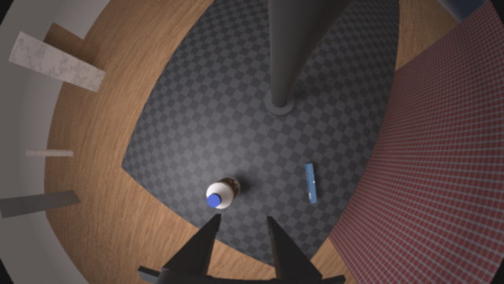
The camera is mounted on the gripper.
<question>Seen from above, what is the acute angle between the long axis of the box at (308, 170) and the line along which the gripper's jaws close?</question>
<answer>78°.</answer>
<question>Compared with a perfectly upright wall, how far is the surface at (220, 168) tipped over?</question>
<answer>90°.</answer>
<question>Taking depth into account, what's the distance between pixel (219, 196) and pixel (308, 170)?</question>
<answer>0.237 metres.</answer>
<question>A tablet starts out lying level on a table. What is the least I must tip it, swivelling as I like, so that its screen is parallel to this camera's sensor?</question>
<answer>7°.</answer>
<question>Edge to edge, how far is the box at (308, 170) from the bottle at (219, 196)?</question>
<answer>0.193 metres.</answer>
